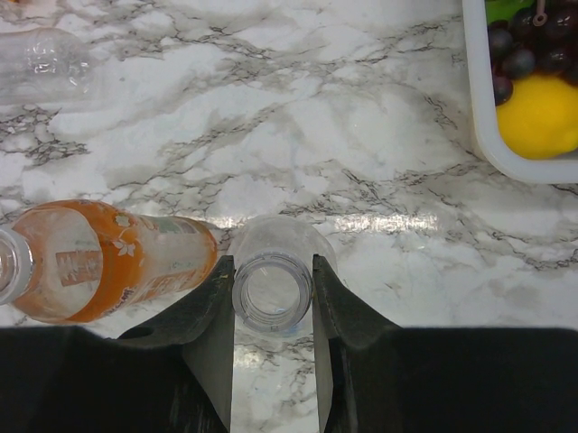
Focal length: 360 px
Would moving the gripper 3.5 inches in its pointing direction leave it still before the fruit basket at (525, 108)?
Yes.
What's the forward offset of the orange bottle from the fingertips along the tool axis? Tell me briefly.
About 0.2 inches.
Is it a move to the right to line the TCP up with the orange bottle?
No.
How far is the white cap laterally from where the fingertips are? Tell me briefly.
About 3.8 inches to the left, I think.
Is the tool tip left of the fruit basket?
Yes.
